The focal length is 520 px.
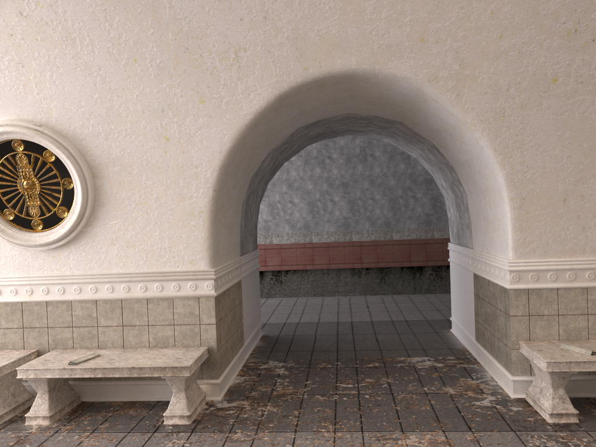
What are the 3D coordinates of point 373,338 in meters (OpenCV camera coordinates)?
(1.02, 1.54, 6.93)

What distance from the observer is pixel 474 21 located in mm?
3865

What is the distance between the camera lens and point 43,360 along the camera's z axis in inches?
180

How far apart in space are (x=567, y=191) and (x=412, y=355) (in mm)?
2600

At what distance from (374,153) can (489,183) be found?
7333mm

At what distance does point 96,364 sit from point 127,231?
122 centimetres

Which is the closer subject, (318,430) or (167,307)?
(318,430)

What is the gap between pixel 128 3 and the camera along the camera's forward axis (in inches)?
151

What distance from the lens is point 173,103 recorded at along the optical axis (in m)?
4.39

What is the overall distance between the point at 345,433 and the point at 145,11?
357 cm

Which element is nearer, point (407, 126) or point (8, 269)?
point (8, 269)

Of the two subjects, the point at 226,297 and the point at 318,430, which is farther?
the point at 226,297

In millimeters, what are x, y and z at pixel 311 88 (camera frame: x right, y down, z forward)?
(119, -1171, 4485)

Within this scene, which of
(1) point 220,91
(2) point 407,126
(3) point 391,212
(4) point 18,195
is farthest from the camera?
(3) point 391,212

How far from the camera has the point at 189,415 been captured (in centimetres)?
431

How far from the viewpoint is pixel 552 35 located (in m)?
3.92

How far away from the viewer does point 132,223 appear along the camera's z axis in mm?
4839

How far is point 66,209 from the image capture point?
4.83 meters

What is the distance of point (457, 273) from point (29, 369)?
16.3 feet

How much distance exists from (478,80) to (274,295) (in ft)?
31.8

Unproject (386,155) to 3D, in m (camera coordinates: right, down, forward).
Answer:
(2.07, -1.60, 12.09)

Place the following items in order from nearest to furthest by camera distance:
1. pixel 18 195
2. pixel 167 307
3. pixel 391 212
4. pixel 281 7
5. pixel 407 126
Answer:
pixel 281 7, pixel 167 307, pixel 18 195, pixel 407 126, pixel 391 212

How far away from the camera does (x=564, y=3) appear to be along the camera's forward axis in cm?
375
